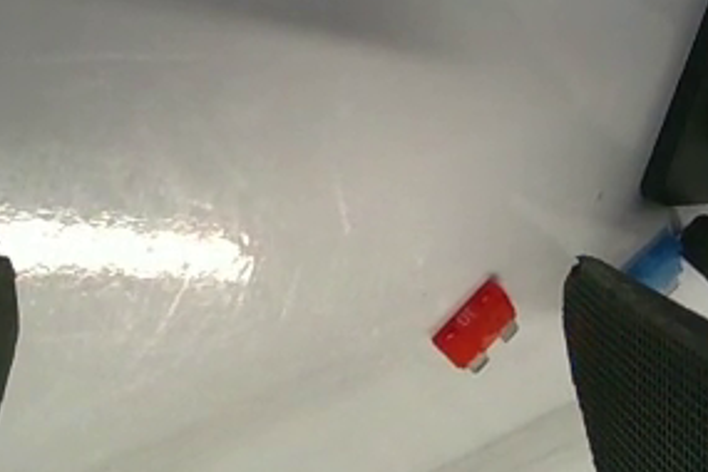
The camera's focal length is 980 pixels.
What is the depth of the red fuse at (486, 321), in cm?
21.7
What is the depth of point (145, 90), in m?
0.154
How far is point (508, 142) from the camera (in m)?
0.199
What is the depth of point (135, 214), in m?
0.163
